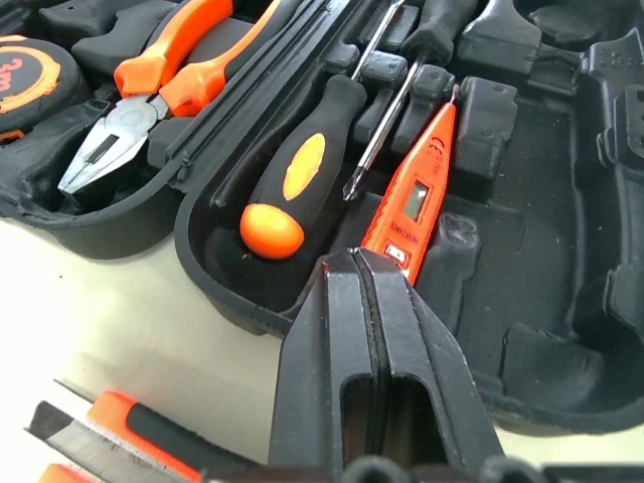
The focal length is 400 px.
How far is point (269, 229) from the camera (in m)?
0.12
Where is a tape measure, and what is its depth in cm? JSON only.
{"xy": [41, 75], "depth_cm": 15.4}
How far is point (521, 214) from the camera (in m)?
0.14
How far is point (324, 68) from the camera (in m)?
0.17
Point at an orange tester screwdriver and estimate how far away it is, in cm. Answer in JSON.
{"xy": [400, 228], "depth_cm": 11.5}
